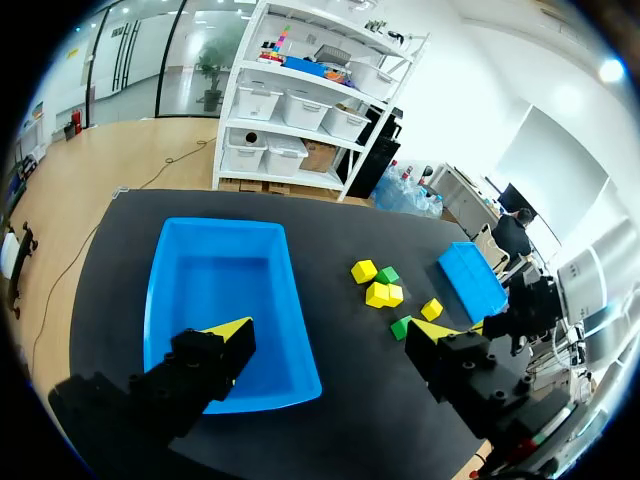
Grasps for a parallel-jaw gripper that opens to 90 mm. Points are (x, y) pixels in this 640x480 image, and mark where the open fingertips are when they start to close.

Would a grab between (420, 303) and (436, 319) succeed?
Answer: Yes

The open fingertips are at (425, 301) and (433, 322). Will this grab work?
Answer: Yes

